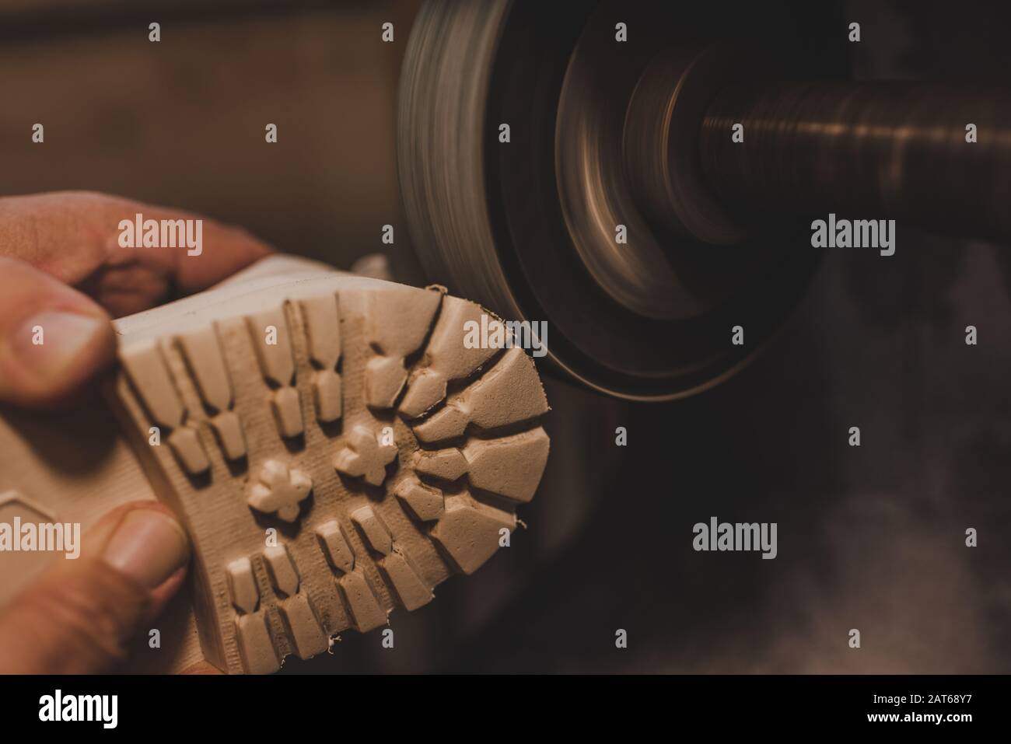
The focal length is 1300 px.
* **the star-shaped tread stud at <280, 490> aperture needed:** 1.1 centimetres.
* **the star-shaped tread stud at <280, 490> camera distance:** 22.7 centimetres.
